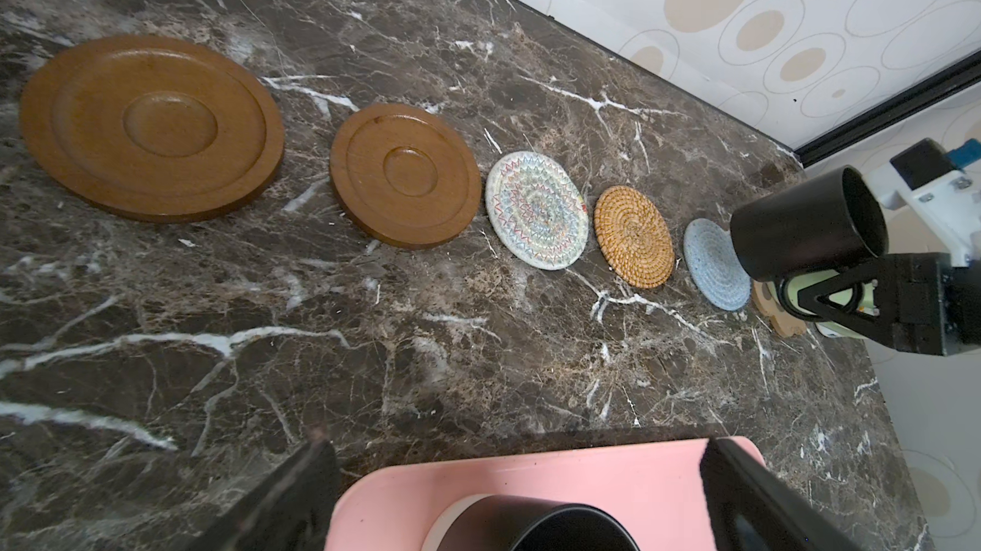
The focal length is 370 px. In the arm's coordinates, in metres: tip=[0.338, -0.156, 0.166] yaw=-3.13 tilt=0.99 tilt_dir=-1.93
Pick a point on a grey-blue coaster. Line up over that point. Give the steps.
Grey-blue coaster: pixel (716, 264)
Where the gripper would land: (386, 450)
Gap right in the image ≈ 0.346 m
Gap up in the image ≈ 0.174 m
Image right, in the arm's axes = (cos(yaw), sin(yaw)) = (cos(-3.13), sin(-3.13)) = (-1.000, -0.012)
Image up, in the arm's axes = (-sin(yaw), cos(yaw)) = (0.012, -1.000)
Move = gap right * image right + gap up * image up = 0.346 * (-1.000, -0.012) + 0.174 * (0.012, -1.000) = (-0.344, -0.178) m
New position = tip + move = (0.338, -0.156) + (-0.344, -0.178) = (-0.006, -0.334) m
Length of the move = sqrt((-0.344)^2 + (-0.178)^2) = 0.387 m
Already lined up (within 0.02 m)? 0.387 >= 0.02, so no
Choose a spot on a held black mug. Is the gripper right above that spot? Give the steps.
Held black mug: pixel (809, 230)
Where the gripper would land: (386, 450)
Gap right in the image ≈ 0.315 m
Gap up in the image ≈ 0.158 m
Image right, in the arm's axes = (cos(yaw), sin(yaw)) = (cos(-3.13), sin(-3.13)) = (-1.000, -0.012)
Image up, in the arm's axes = (-sin(yaw), cos(yaw)) = (0.012, -1.000)
Move = gap right * image right + gap up * image up = 0.315 * (-1.000, -0.012) + 0.158 * (0.012, -1.000) = (-0.313, -0.162) m
New position = tip + move = (0.338, -0.156) + (-0.313, -0.162) = (0.025, -0.318) m
Length of the move = sqrt((-0.313)^2 + (-0.162)^2) = 0.352 m
Lined up (within 0.02 m)? 0.352 >= 0.02, so no
